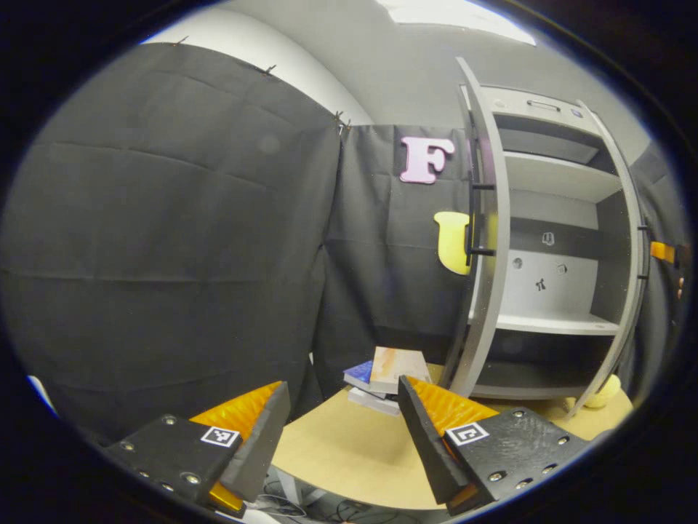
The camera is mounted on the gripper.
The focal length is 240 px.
depth from camera for the point at (x=451, y=201)
1. 1602 millimeters
2. 606 millimeters
3. 2606 millimeters
4. 985 millimeters
Answer:
4
Estimate depth: the point at (x=260, y=321).
1. 833 millimeters
2. 420 millimeters
3. 212 millimeters
4. 1652 millimeters
Answer:
1
What is the depth value of the point at (x=516, y=197)?
1. 580 millimeters
2. 144 millimeters
3. 1162 millimeters
4. 289 millimeters
Answer:
1
